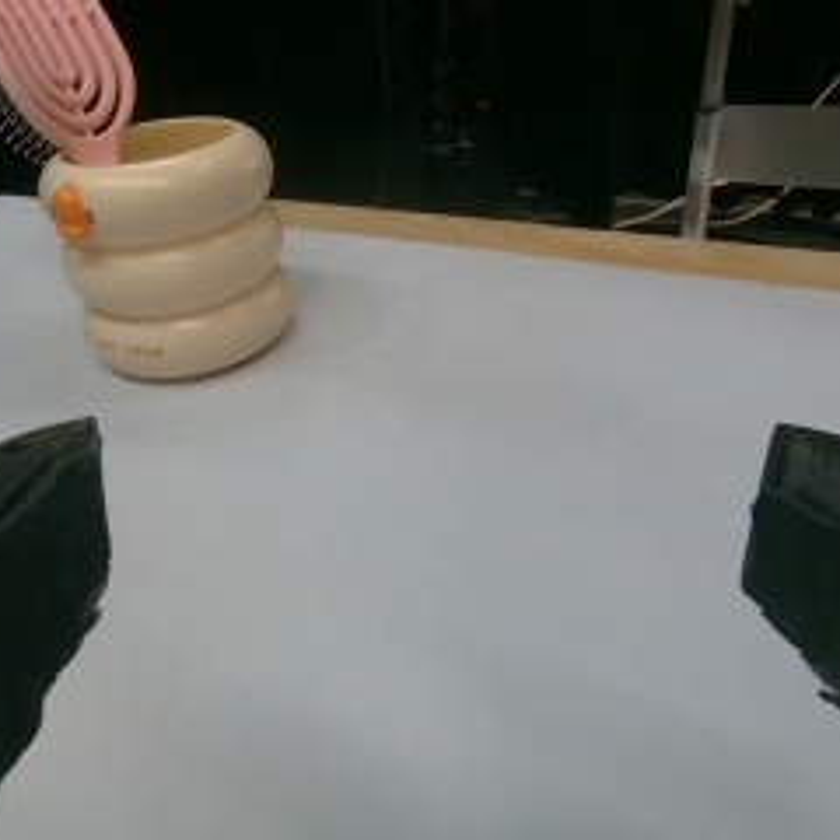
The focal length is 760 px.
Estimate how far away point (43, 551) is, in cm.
7.6
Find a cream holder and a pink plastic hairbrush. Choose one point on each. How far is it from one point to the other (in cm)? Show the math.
Cream holder: at (166, 218), depth ≈ 30.5 cm
Pink plastic hairbrush: at (36, 47), depth ≈ 30.8 cm
Offset in the image plane ≈ 8.9 cm
Depth offset = 30.8 − 30.5 = 0.3 cm
Straight-line distance = √(offset in the image plane² + depth offset²) = √(8.9² + 0.3²) = 8.9 cm
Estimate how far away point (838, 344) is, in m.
0.318
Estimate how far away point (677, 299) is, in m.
0.367
